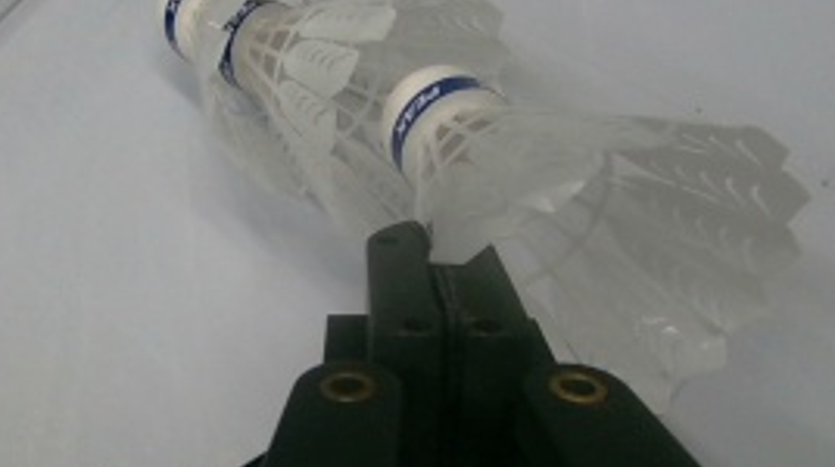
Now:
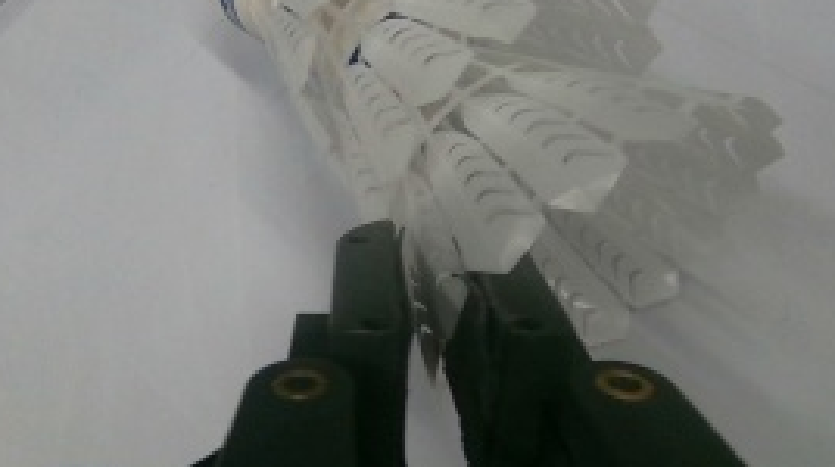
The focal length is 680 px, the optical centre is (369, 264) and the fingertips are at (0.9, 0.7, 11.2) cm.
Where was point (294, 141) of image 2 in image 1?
[229, 147]
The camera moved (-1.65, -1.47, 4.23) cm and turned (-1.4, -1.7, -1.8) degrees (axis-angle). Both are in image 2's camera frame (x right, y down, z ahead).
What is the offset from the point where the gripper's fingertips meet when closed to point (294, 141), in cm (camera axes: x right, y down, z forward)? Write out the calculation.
Same point in image 1: (229, 147)
Lens distortion: small
Without the rotation = (229, 147) rotated by (1.4, 1.7, 1.8) degrees = (253, 126)
Shift in x = 253 - 294 = -41 px
Pixels from centre = 253 - 369 = -116 px
Depth = (focal length × move right - pixels from centre × move ahead) / shift = (680 × (-1.65) - (-116) × 4.23) / (-41) = (-1122 - (-490.68)) / (-41) = -631.32 / (-41) = 15.4 cm
Right of the camera = (x - centre x) × depth / focal length = (294 - 369) × 15.4 / 680 = -1.7 cm
Down from the camera = (y - centre y) × depth / focal length = (141 - 264) × 15.4 / 680 = -2.8 cm
From the fingertips = (right, down, depth) - fingertips = (-1.7, -2.8, 15.4) - (0.9, 0.7, 11.2) = (-2.6, -3.5, 4.2) cm
Would the fingertips close on that exact spot? no
